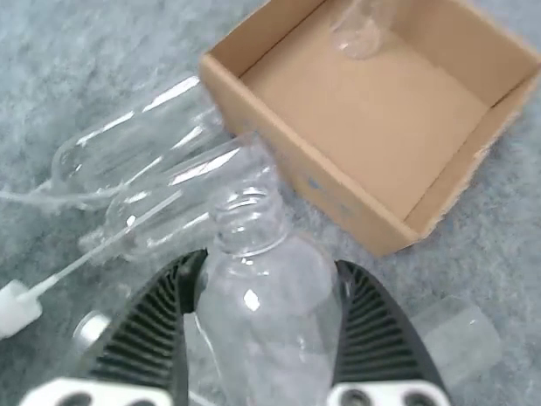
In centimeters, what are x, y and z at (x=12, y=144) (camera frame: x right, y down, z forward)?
(-16.2, -3.7, 25.3)

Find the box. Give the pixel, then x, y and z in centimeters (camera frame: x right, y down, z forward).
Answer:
(377,124), at (7.7, -5.7, 28.5)

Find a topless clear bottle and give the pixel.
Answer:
[261,316]

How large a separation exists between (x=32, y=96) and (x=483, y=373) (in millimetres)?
334

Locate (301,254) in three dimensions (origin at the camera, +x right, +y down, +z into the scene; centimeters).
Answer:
(1.0, 1.6, 12.3)

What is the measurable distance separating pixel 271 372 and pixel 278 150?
0.462 feet

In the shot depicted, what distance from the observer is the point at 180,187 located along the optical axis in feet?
0.81

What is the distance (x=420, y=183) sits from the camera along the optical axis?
27.0 centimetres

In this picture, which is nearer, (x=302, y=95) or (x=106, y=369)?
(x=106, y=369)

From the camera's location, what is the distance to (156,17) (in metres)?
0.30

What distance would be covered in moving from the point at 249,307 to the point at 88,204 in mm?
168

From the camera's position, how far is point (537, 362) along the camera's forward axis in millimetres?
236

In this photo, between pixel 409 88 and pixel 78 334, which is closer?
pixel 78 334

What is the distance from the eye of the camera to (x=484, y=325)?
239 millimetres

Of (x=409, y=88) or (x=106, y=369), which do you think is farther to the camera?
(x=409, y=88)

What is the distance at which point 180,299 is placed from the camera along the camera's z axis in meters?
0.11

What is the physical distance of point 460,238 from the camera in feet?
0.85

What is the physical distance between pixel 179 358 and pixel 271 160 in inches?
6.76

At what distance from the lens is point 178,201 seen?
9.62 inches
